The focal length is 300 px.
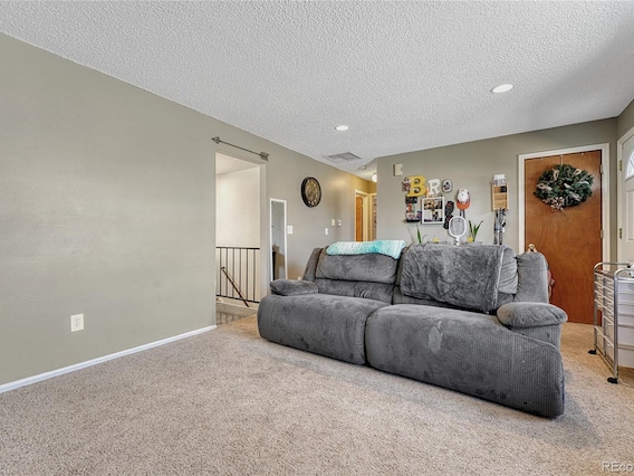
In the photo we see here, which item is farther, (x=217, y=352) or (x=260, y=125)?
(x=260, y=125)

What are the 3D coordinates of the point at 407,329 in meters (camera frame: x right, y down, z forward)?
(0.62, 0.62, 2.05)

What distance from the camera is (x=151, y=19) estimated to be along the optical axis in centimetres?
188

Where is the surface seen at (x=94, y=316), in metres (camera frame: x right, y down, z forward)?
(-1.78, 0.63, 2.42)

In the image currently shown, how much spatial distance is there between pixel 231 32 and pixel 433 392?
2.67 meters

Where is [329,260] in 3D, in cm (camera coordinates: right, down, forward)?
(13, 24, 319)

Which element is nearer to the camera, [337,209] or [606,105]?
[606,105]

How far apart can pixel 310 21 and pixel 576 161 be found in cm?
362

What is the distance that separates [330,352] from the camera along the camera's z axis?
2.43 metres

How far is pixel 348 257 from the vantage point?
10.1ft

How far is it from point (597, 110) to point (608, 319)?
7.50 feet

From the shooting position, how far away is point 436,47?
6.98 feet

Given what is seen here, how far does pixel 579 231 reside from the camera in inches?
142

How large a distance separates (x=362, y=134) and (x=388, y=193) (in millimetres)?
1324

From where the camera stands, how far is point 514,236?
157 inches

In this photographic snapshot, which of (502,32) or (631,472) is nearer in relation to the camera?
(631,472)

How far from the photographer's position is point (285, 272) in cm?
457

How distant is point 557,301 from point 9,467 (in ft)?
16.1

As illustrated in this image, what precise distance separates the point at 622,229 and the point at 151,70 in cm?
484

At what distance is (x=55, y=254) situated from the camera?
2.21 meters

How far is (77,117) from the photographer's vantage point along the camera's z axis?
2342 millimetres

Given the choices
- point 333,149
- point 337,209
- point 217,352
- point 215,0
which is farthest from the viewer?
point 337,209

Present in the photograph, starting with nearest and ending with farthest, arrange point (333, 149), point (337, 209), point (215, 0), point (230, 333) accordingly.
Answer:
point (215, 0) → point (230, 333) → point (333, 149) → point (337, 209)
